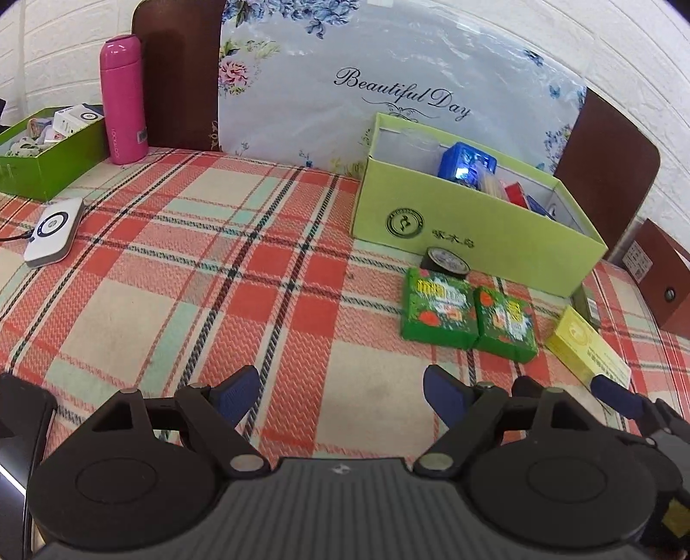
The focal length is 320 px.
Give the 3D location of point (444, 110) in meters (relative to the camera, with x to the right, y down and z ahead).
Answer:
(0.129, -0.226, 0.338)

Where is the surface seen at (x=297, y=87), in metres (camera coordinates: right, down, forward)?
(-0.054, -0.256, 0.341)

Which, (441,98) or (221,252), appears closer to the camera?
(221,252)

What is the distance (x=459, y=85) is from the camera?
312 millimetres

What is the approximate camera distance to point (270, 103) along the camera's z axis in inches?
14.12

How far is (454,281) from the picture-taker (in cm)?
26.8

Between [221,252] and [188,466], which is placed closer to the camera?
[188,466]

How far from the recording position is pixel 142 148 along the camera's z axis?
37.7 cm

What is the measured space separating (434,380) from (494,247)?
0.704ft

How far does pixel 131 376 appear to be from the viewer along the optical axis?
178 mm

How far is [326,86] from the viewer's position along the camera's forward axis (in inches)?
13.28

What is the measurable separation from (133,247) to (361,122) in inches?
11.94

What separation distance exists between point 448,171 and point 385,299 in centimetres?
18.3

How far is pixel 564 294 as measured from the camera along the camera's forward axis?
1.036ft

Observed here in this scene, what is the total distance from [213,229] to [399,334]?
0.196m

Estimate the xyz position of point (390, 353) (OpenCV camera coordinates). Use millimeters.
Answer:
(37, 46, 232)

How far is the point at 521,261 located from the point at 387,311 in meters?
0.161

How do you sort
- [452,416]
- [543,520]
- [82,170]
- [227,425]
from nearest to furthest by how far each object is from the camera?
[543,520]
[227,425]
[452,416]
[82,170]

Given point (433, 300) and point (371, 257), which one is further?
point (371, 257)

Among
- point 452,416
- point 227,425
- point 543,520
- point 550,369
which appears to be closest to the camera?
point 543,520

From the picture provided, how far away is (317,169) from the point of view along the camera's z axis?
42.5cm

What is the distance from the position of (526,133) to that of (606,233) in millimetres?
248

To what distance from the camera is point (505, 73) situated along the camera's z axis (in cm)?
28.7
